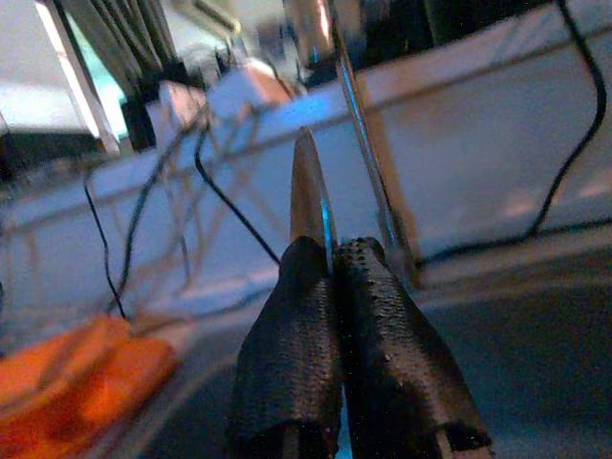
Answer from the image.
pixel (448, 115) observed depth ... 42.9 centimetres
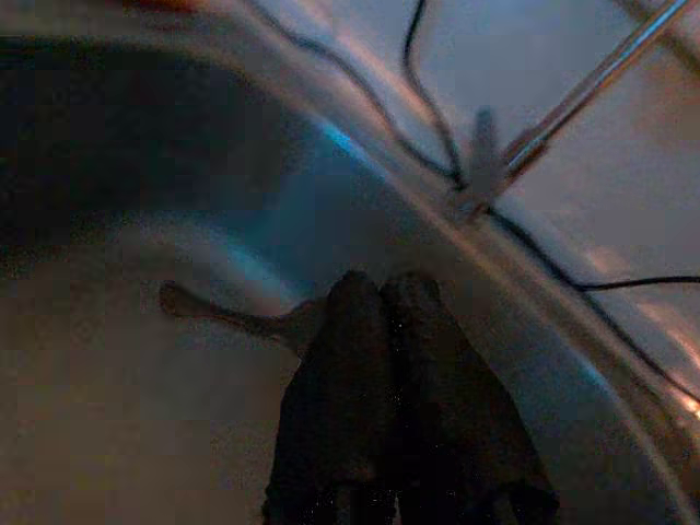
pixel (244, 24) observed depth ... 39.2 centimetres
